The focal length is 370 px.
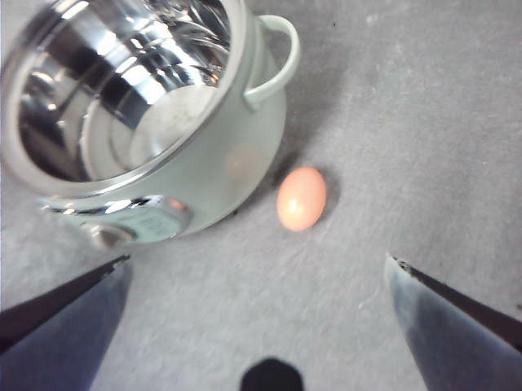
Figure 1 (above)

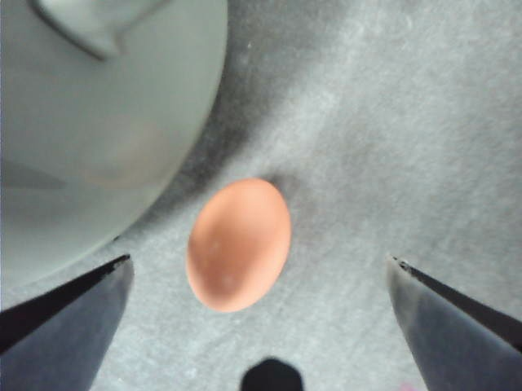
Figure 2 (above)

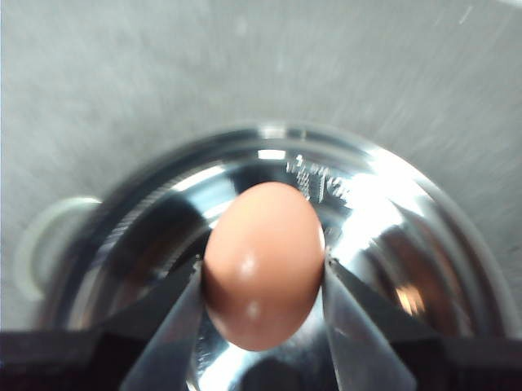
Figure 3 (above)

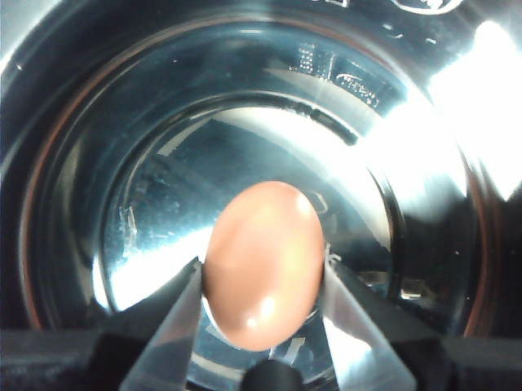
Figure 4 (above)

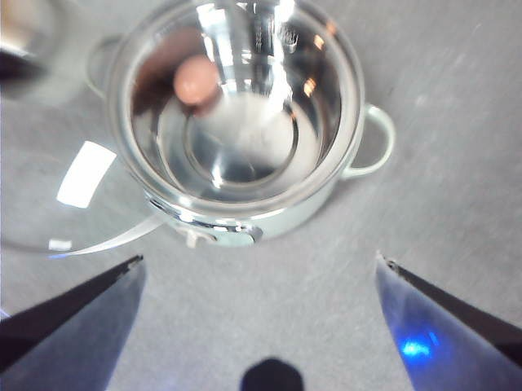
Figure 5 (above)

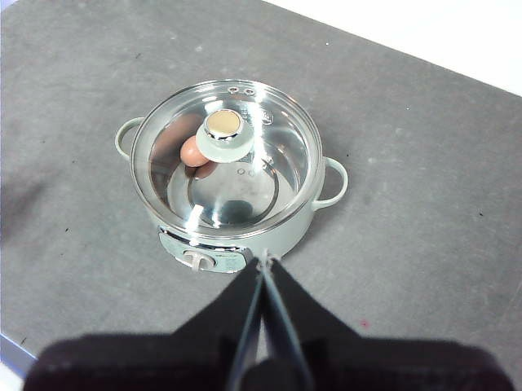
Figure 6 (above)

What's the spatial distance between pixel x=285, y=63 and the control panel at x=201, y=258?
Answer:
Approximately 46.2 cm.
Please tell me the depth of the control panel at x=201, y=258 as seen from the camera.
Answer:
Approximately 43.1 cm.
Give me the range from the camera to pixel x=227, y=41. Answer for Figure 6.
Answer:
Approximately 75.9 cm.
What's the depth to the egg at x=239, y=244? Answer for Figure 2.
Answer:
Approximately 14.8 cm.
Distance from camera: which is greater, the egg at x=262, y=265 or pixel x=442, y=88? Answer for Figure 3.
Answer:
Pixel x=442, y=88.
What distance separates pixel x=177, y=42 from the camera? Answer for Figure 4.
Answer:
Approximately 13.5 cm.
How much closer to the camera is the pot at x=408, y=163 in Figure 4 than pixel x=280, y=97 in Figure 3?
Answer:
25.0 cm.
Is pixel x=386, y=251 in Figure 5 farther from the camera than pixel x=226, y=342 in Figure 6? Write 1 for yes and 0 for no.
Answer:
1
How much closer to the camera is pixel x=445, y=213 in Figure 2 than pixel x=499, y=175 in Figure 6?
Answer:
43.6 cm.
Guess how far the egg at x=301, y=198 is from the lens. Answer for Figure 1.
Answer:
Approximately 31.5 cm.
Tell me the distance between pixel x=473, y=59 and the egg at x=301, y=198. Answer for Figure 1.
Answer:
Approximately 21.7 cm.
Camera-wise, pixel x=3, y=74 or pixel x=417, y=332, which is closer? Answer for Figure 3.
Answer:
Pixel x=417, y=332.
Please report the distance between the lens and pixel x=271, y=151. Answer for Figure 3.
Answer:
Approximately 22.3 cm.
